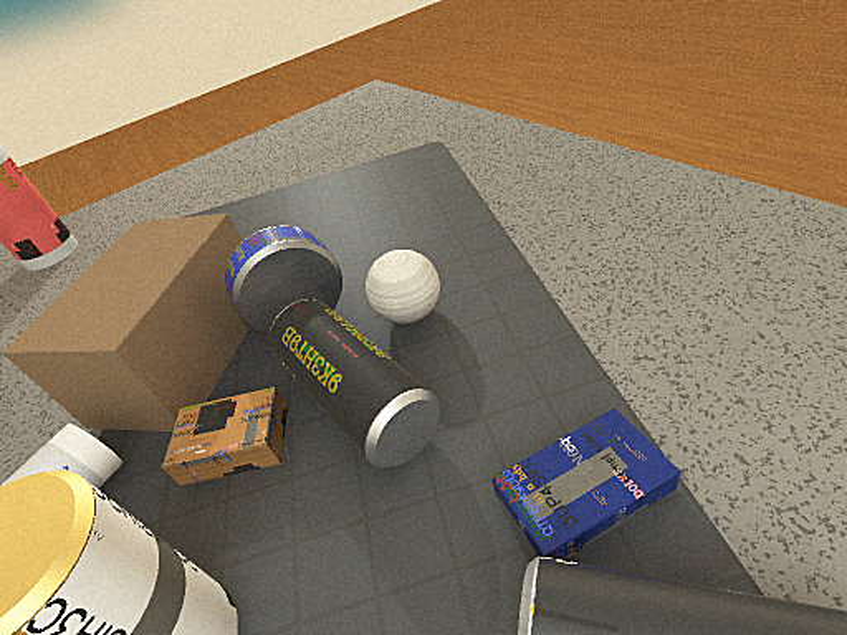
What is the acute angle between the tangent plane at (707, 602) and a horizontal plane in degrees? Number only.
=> 33
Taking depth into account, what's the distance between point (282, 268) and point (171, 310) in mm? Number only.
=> 79
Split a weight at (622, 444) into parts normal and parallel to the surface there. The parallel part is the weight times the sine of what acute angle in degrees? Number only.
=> 0
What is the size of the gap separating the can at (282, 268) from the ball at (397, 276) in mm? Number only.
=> 24
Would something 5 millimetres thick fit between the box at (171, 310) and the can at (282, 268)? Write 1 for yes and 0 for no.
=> 1
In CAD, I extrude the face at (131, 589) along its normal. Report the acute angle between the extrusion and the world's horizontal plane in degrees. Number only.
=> 0
